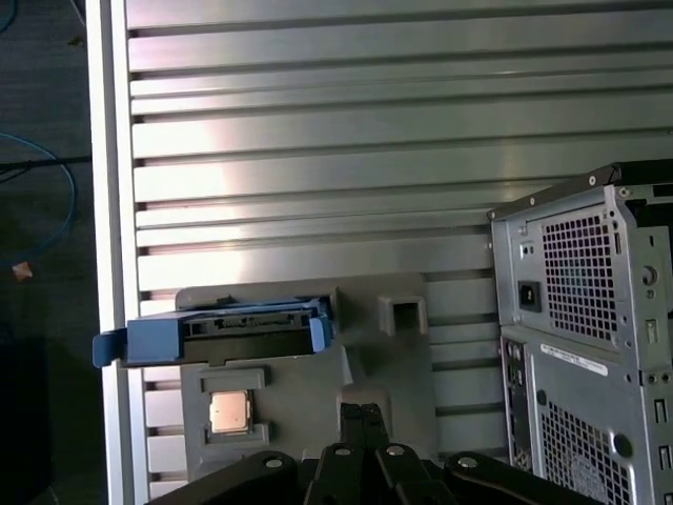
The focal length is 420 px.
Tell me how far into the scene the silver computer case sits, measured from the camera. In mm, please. 257
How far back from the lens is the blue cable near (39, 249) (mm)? 1179
